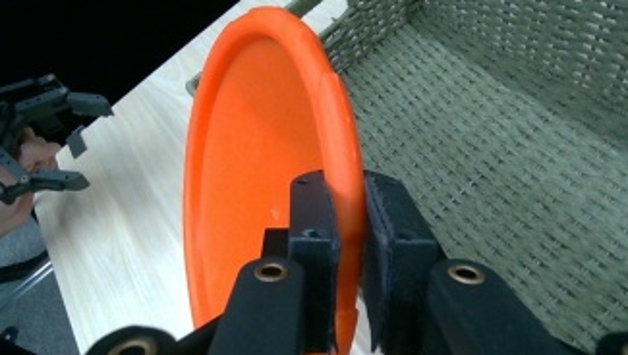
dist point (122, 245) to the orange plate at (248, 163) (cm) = 32
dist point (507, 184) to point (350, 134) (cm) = 29
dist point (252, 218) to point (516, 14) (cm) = 30
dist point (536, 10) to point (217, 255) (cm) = 31
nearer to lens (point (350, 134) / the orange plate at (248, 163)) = point (350, 134)
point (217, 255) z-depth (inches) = 9
